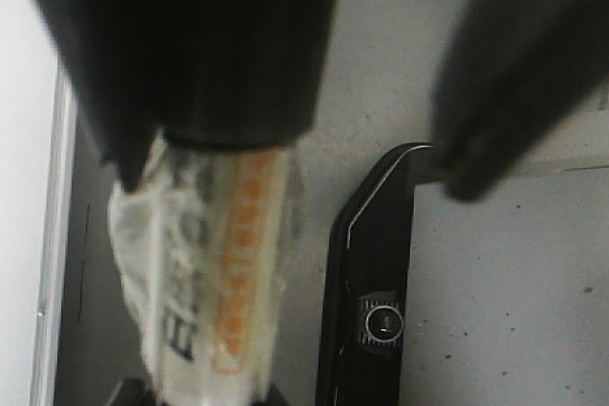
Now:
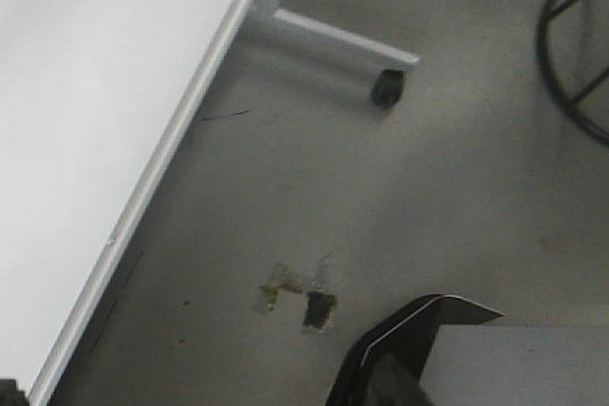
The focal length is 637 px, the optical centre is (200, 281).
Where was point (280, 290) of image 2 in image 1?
hidden
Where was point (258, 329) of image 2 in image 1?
hidden
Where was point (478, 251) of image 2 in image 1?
[433, 78]
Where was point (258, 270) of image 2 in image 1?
hidden
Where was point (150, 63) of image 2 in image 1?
[2, 97]
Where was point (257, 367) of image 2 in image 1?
hidden
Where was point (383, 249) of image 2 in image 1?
[334, 110]
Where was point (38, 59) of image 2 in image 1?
out of view
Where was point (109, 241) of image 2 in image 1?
[41, 311]
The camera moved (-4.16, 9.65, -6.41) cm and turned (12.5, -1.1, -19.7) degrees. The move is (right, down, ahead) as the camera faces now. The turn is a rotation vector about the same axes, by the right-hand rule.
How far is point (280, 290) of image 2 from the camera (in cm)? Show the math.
Match in image 1: hidden, so can't triangulate
Estimated depth ≈ 109.7 cm
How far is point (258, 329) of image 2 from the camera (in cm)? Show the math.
Match in image 1: hidden, so can't triangulate
Estimated depth ≈ 108.2 cm
